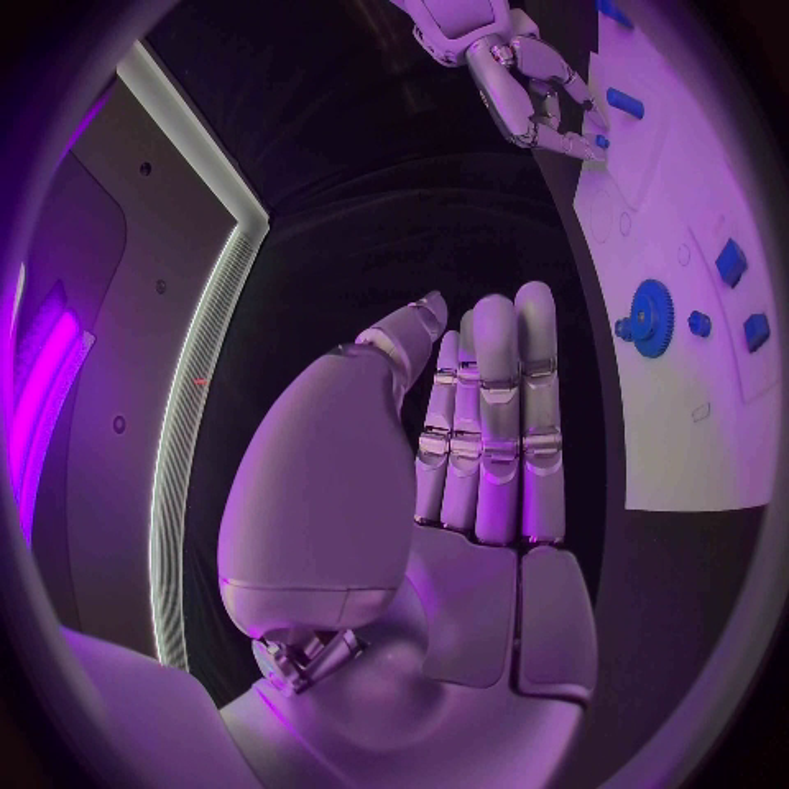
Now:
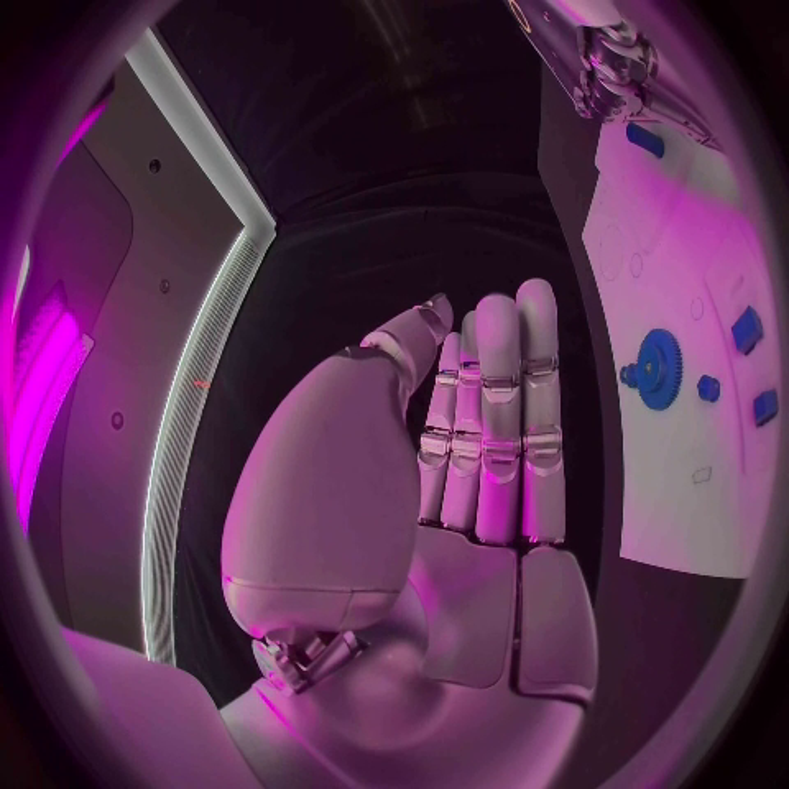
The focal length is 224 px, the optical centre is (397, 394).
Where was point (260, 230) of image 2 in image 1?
[253, 225]
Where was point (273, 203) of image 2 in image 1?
[265, 196]
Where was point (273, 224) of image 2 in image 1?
[266, 218]
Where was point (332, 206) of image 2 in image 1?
[325, 195]
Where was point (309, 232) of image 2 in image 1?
[303, 223]
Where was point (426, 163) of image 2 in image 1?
[417, 147]
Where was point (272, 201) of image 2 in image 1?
[264, 194]
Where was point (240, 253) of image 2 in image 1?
[234, 249]
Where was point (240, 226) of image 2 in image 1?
[233, 221]
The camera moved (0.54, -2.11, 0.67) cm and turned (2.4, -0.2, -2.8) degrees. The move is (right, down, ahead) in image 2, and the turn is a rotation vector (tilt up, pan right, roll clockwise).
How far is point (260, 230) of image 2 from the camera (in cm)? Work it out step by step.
Match in image 1: (253, 225)
Lens distortion: too large to triangulate
Depth by eye ≈ 122.2 cm
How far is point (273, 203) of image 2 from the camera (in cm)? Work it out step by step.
Match in image 1: (265, 196)
Lens distortion: too large to triangulate
Depth by eye ≈ 121.6 cm
